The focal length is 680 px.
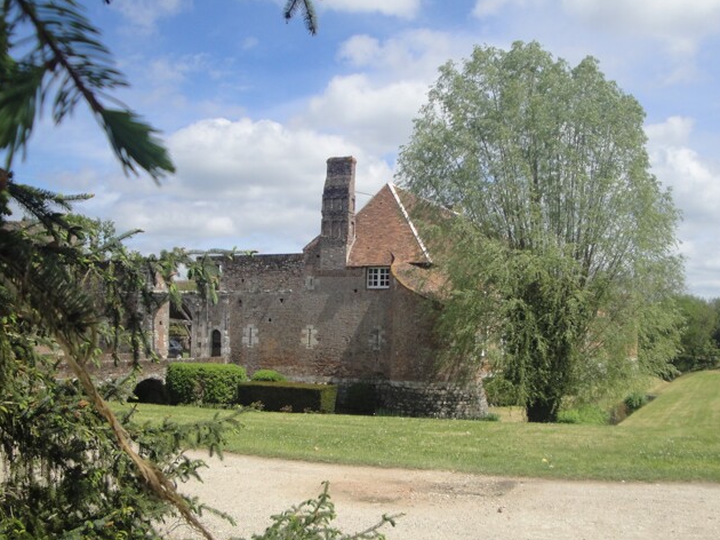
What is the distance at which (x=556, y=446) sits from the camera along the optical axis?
1210cm

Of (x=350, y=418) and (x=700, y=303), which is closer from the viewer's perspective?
(x=350, y=418)

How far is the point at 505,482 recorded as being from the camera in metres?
9.28

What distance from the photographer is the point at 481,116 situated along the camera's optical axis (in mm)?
19007

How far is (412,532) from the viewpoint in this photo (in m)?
6.87

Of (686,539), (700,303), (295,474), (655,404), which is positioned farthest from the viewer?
(700,303)

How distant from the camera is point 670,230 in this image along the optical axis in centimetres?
1822

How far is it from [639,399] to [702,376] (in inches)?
668

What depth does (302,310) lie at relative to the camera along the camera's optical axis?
2536cm

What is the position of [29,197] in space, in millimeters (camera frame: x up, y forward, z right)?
(279, 2623, -1273)

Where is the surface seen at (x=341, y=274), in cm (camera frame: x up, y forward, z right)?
(-14, 2458, -68)

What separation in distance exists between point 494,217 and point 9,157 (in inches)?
725

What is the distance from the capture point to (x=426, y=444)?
40.0ft

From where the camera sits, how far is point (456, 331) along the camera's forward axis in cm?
1825

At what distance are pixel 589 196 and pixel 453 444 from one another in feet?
29.7

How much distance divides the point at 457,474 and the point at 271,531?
649 cm

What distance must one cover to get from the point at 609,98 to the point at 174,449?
56.3 ft

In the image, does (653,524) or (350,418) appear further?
(350,418)

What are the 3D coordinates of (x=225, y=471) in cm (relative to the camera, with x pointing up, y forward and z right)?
(-287, 971, -191)

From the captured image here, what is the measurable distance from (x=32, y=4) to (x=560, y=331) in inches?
689

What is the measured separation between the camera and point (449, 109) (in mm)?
19398

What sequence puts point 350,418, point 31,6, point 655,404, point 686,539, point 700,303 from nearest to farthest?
point 31,6 < point 686,539 < point 350,418 < point 655,404 < point 700,303
